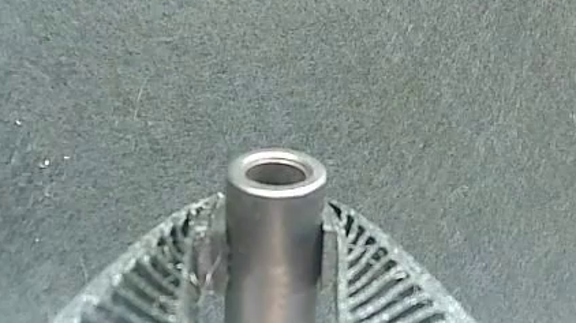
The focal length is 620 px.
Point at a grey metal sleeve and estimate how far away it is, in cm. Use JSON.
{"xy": [276, 251], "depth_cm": 11.7}
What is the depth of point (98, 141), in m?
0.184
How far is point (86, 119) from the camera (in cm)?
18.4
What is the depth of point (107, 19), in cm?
19.5
